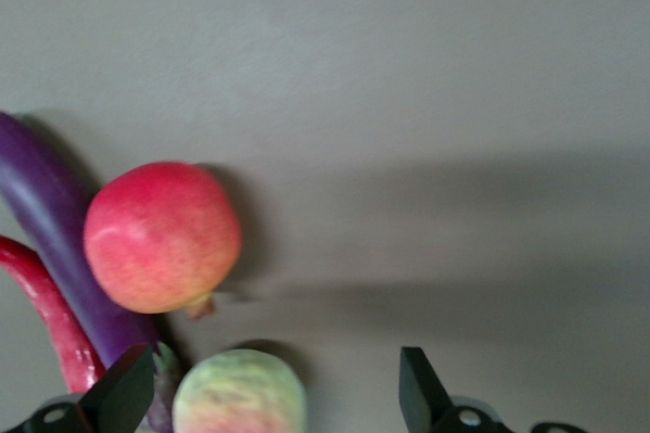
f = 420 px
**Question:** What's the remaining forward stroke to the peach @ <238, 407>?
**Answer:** 4.8 cm.

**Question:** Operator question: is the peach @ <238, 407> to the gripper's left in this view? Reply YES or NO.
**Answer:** YES.

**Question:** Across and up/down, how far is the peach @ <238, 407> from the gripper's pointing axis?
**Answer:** Left: 2.5 cm, down: 5.2 cm.

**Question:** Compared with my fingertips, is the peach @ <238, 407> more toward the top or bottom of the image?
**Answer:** Bottom.

